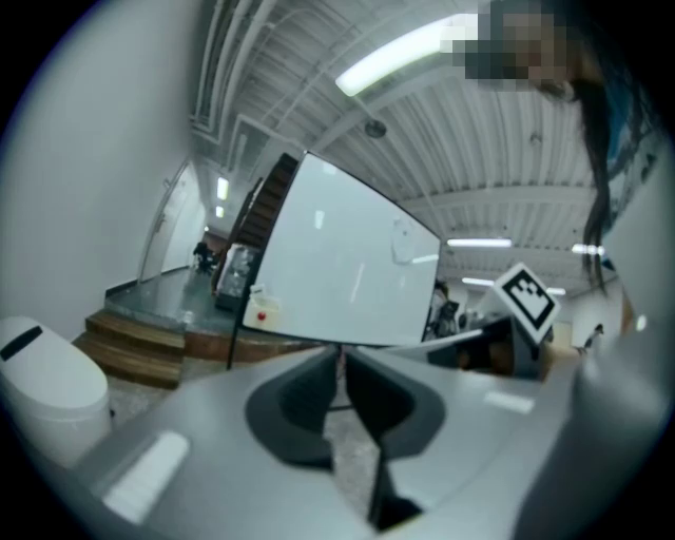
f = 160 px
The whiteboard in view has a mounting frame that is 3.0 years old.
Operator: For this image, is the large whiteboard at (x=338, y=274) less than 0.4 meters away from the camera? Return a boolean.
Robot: False
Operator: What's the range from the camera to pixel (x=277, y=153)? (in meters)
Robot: 1.96 meters.
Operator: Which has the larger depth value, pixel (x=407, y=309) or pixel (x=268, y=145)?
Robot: Pixel (x=268, y=145).
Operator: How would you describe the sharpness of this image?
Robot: The image is somewhat soft and blurry, with little fine detail.
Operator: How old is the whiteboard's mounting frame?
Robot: The whiteboard's mounting frame is 3.0 years old.
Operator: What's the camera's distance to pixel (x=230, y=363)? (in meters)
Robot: 0.55 meters.
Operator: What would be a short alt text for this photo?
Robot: Fisheye view of a gripper facing a whiteboard
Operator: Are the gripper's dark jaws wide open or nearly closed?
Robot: The jaws are nearly closed, with their tips almost touching.
